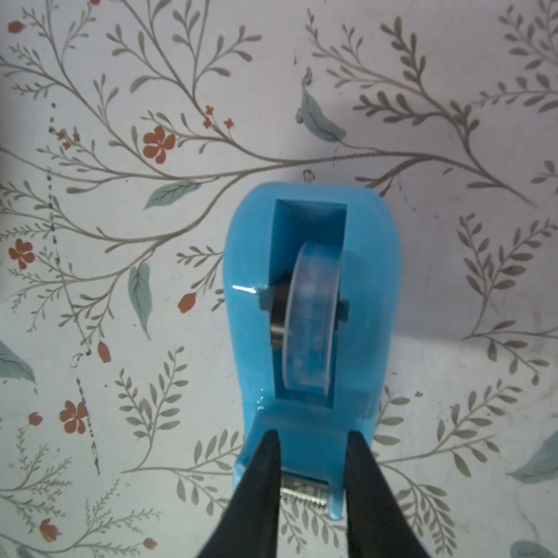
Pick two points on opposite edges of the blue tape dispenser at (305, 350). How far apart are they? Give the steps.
True size ≈ 5.1 cm
Edge pixels: (233, 346), (387, 355)
Size in the image = √((387 - 233)² + (355 - 346)²) = 154 px
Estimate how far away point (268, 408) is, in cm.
11.3
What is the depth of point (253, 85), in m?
0.13
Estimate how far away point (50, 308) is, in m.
0.16
